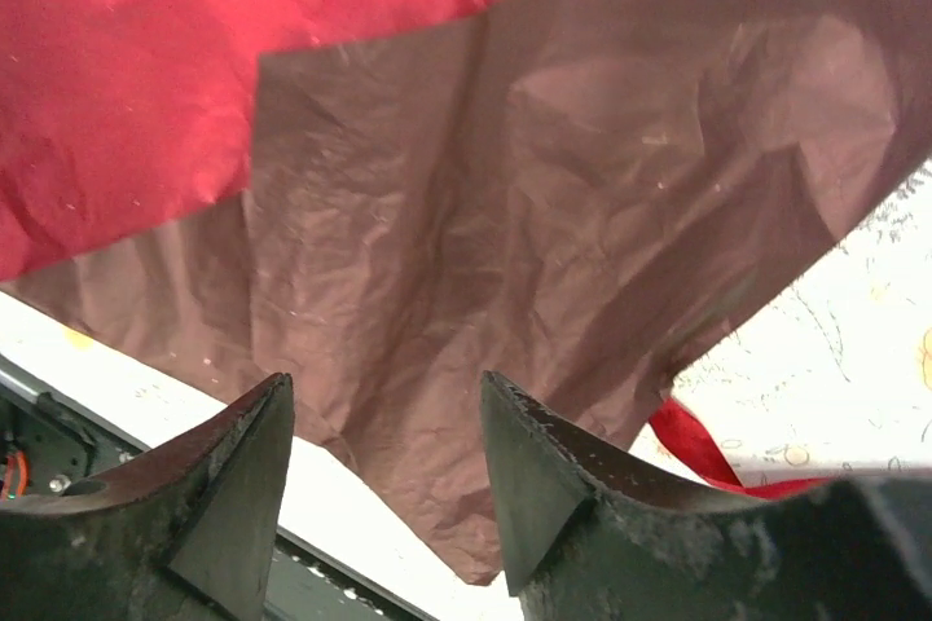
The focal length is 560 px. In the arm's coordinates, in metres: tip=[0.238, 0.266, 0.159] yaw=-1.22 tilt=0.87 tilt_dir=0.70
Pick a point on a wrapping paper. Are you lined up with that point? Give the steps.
Wrapping paper: at (559, 174)
Spot straight below the gripper: (486, 339)
Error right in the image ~ 0.032 m
Error up in the image ~ 0.070 m
Image right, in the arm's axes = (cos(yaw), sin(yaw)) = (cos(-1.22), sin(-1.22)) = (0.344, -0.939)
Image up, in the arm's axes = (-sin(yaw), cos(yaw)) = (0.939, 0.344)
Move = error right * image right + error up * image up = 0.032 * (0.344, -0.939) + 0.070 * (0.939, 0.344) = (0.077, -0.006) m
Target = tip + move = (0.238, 0.266) + (0.077, -0.006) = (0.315, 0.260) m
Length of the move = sqrt(0.077**2 + (-0.006)**2) = 0.077 m
Lined up (within 0.02 m)? 0.077 >= 0.02, so no
